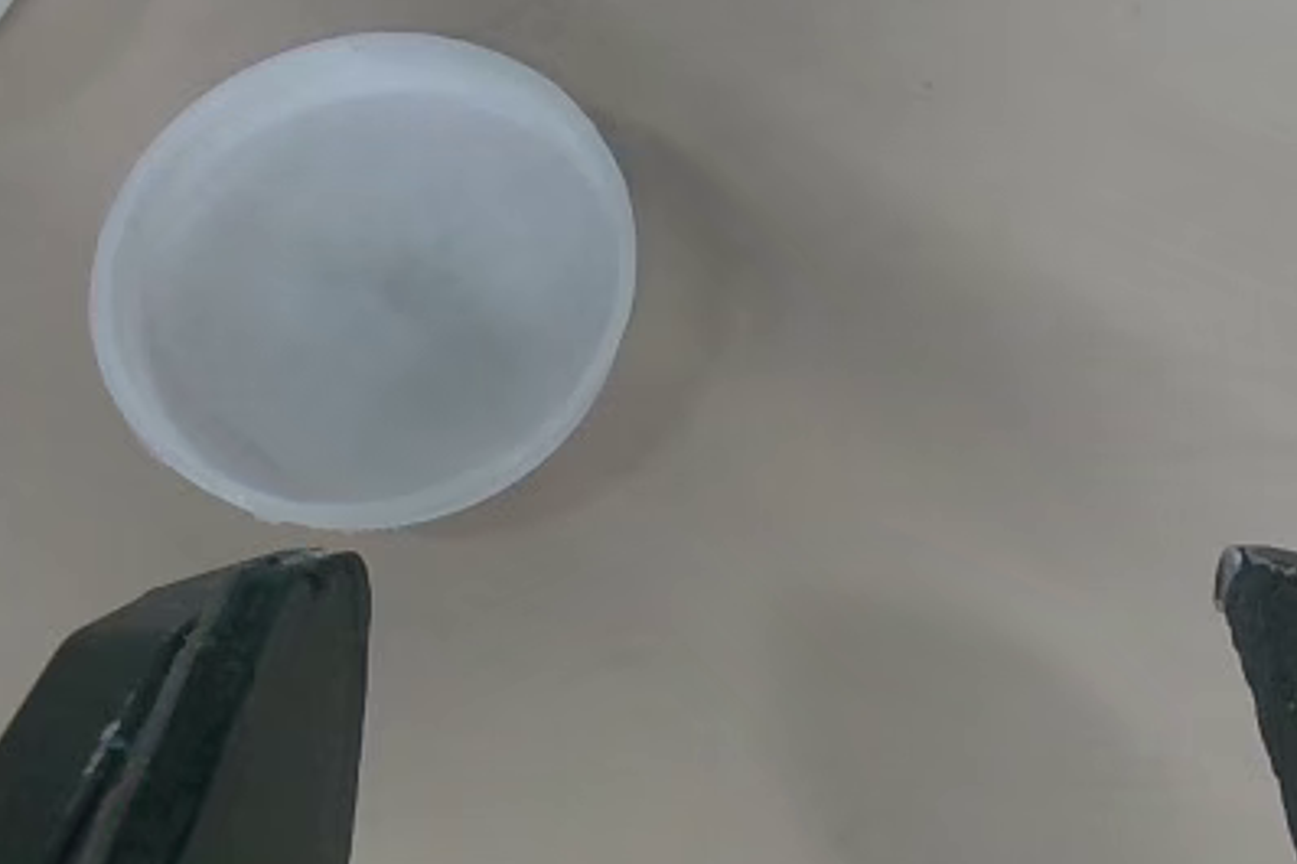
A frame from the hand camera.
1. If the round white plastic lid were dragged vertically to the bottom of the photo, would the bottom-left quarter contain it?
yes
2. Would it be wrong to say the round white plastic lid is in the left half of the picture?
no
